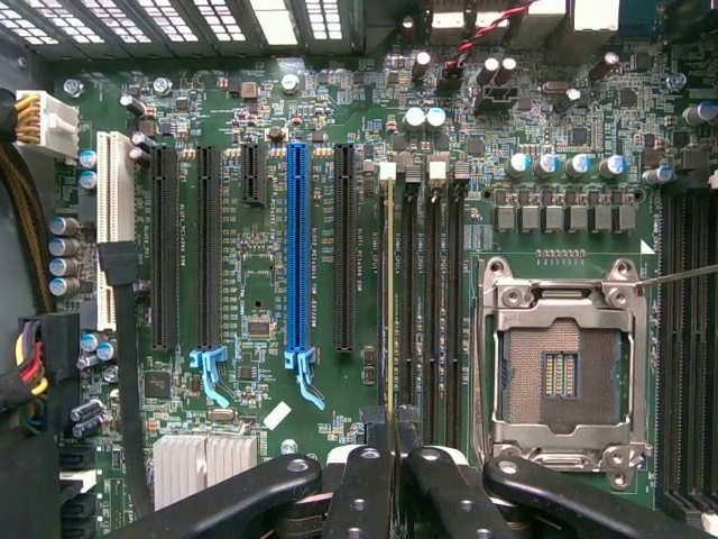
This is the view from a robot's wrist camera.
Find the real distance, not the image one, between the socket seen at (559, 376) and the point at (281, 349). Report lengths in cm.
=> 12.5
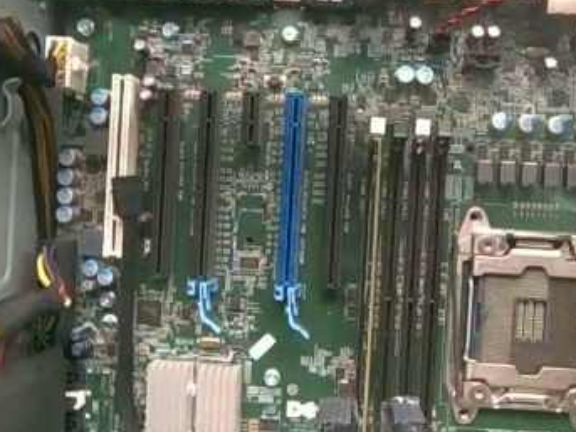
Find the real distance, not the image one, between the socket seen at (531, 315) and the point at (89, 9). Report lengths in cm.
=> 25.9
